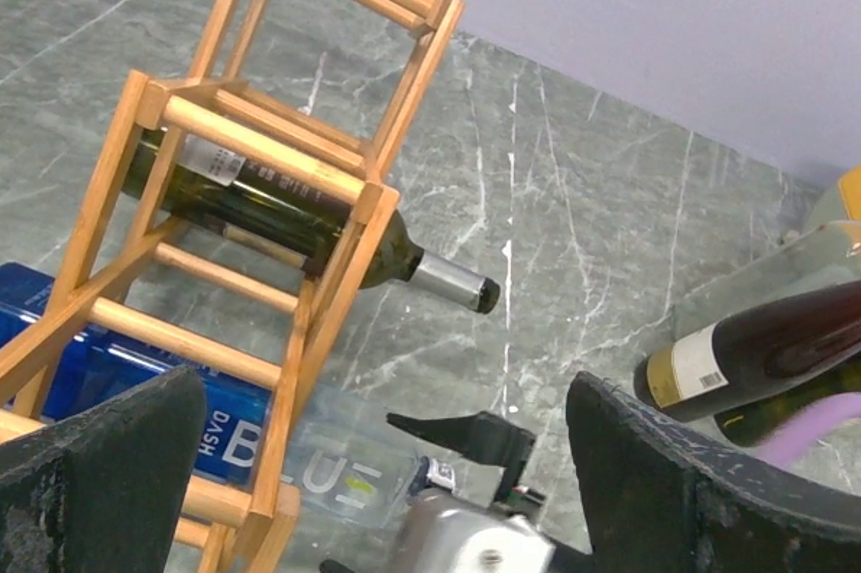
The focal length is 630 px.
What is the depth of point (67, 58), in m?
0.523
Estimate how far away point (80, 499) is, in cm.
8.8
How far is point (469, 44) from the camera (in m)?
0.730
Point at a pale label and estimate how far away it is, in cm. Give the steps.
Position in the image: (693, 363)
Edges: (690, 334), (705, 393)
Size in the image = √((705 − 690)² + (393 − 334)²) = 61 px
Actual size ≈ 5.3 cm
Distance from the camera = focal length × actual size ÷ size in the image = 630 × 5.3 ÷ 61 = 54.7 cm
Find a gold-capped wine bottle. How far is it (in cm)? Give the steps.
Position in the image: (787, 339)
Edges: (823, 289), (846, 357)
Size in the image = √((846 − 823)² + (357 − 289)²) = 72 px
Actual size ≈ 5.4 cm
Distance from the camera = focal length × actual size ÷ size in the image = 630 × 5.4 ÷ 72 = 47.2 cm
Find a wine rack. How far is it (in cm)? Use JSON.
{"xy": [238, 523], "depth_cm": 21.9}
